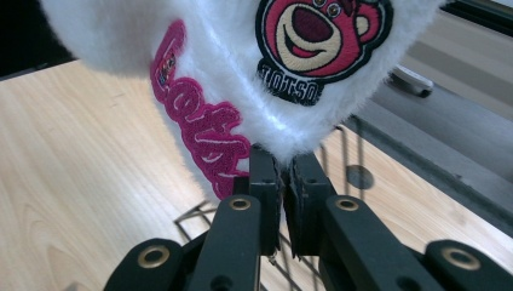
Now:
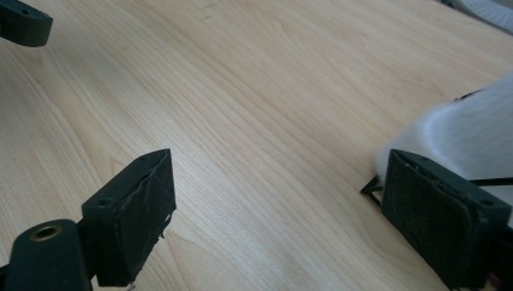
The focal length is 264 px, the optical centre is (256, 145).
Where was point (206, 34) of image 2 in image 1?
[110, 118]
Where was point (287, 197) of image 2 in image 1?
[128, 226]
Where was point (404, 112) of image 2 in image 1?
hidden
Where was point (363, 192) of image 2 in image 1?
[175, 222]
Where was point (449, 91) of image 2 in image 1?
hidden
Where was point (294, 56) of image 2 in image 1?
[166, 133]
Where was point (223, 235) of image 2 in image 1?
[83, 248]
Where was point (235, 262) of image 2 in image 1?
[85, 263]
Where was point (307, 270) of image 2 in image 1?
hidden
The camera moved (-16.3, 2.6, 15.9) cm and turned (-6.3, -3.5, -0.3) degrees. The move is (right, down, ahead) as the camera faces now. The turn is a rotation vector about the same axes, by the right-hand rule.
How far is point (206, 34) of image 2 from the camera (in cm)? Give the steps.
In image 1: (110, 118)
Lens distortion: small
Without the rotation = (110, 118) rotated by (6.3, 3.5, 0.3) degrees = (128, 89)
Parallax in x = 128 - 206 = -78 px
Pixels from centre = 128 - 256 = -128 px
Depth = (focal length * move right - pixels from centre * move ahead) / parallax = (264 * (-16.3) - (-128) * 15.9) / (-78) = (-4303.2 - (-2035.2)) / (-78) = -2268 / (-78) = 29.1 cm
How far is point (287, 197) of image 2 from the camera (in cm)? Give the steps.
In image 1: (128, 226)
Lens distortion: small
Without the rotation = (128, 226) rotated by (6.3, 3.5, 0.3) degrees = (150, 193)
Parallax in x = 150 - 287 = -137 px
Pixels from centre = 150 - 256 = -106 px
Depth = (focal length * move right - pixels from centre * move ahead) / parallax = (264 * (-16.3) - (-106) * 15.9) / (-137) = (-4303.2 - (-1685.4)) / (-137) = -2617.8 / (-137) = 19.1 cm
